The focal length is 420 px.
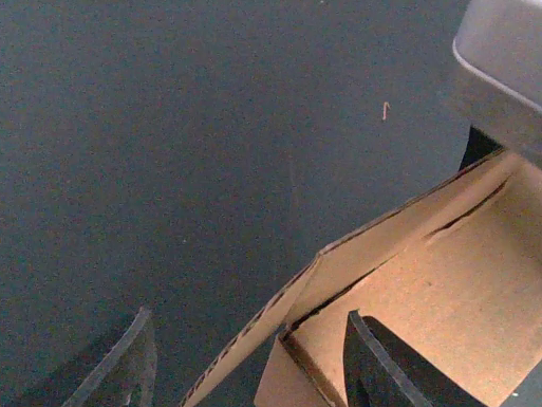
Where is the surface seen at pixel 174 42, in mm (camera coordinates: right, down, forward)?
(-83, -138, 349)

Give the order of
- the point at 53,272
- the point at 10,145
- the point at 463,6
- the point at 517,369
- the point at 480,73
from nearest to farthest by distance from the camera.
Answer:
the point at 480,73 → the point at 517,369 → the point at 53,272 → the point at 10,145 → the point at 463,6

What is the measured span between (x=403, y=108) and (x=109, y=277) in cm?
24.8

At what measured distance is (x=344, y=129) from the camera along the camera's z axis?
30.9 cm

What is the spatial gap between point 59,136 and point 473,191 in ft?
0.83

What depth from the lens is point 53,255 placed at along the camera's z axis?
0.23 m

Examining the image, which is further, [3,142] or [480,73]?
[3,142]

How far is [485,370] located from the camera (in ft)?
0.41

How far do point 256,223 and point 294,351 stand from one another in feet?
0.44

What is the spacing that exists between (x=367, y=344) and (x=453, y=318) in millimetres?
65

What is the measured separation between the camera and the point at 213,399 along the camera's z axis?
19.3cm

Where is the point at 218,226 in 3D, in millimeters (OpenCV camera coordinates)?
(-32, 14, 248)

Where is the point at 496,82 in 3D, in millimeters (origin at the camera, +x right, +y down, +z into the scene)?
(33, -18, 61)

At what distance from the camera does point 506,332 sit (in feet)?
0.43

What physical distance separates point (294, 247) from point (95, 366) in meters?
0.18

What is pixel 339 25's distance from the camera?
391mm

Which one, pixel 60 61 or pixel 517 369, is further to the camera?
pixel 60 61

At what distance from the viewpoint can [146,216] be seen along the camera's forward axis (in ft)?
0.81

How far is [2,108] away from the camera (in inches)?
11.21

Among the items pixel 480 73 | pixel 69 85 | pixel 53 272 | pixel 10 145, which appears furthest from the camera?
pixel 69 85

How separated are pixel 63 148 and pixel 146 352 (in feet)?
0.73

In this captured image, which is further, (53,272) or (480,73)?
(53,272)

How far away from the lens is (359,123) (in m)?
0.32
